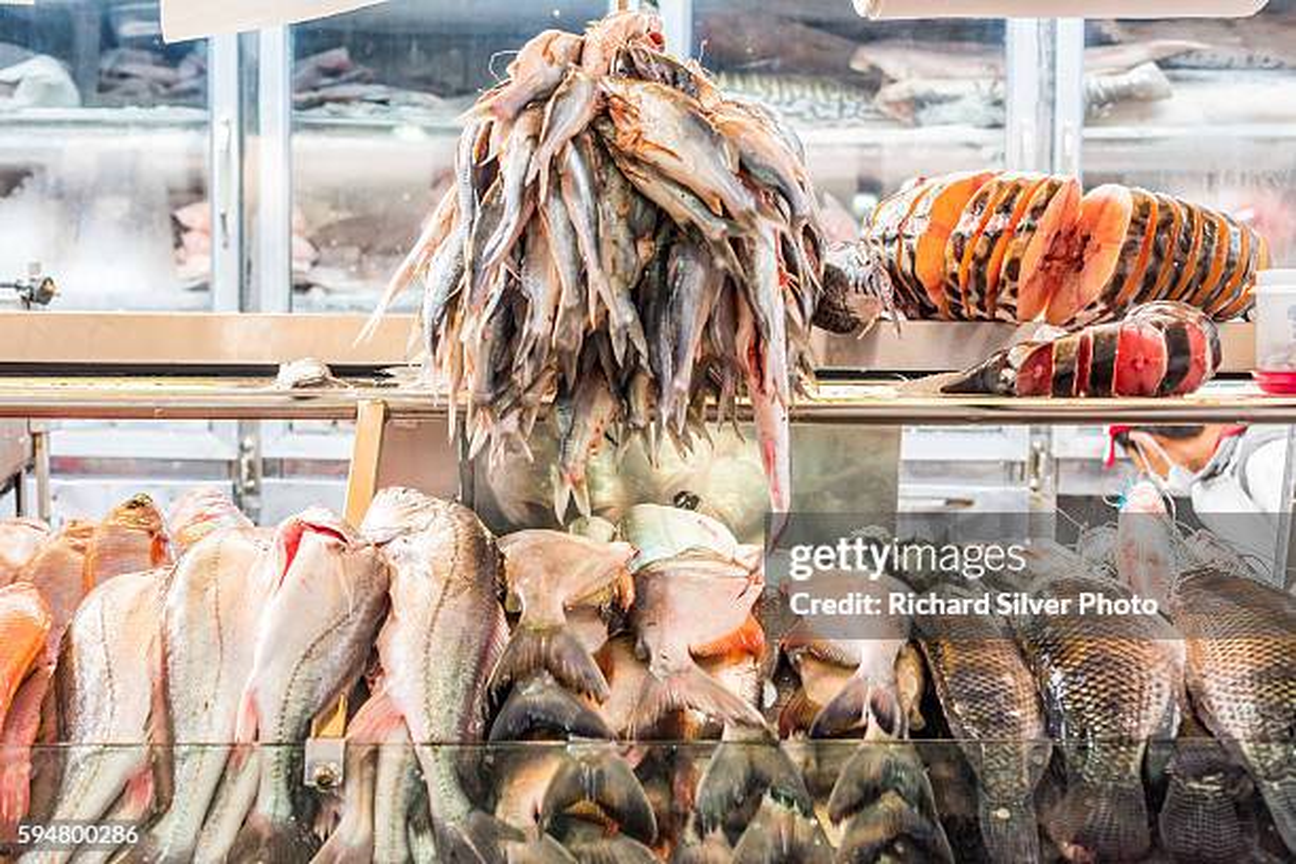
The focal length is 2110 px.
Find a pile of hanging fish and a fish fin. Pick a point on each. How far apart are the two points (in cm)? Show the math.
Pile of hanging fish: pixel (621, 255), depth ≈ 258.5 cm
Fish fin: pixel (691, 697), depth ≈ 273.9 cm
Offset across the image ≈ 56.9 cm
Depth offset = 273.9 - 258.5 = 15.4 cm
Distance = sqrt(offset across the image^2 + depth offset^2) = sqrt(56.9^2 + 15.4^2) = 58.9 cm
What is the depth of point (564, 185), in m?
2.577
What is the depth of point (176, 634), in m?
2.761
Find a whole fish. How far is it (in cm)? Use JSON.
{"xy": [1244, 676], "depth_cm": 278.0}
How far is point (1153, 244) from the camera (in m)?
3.199
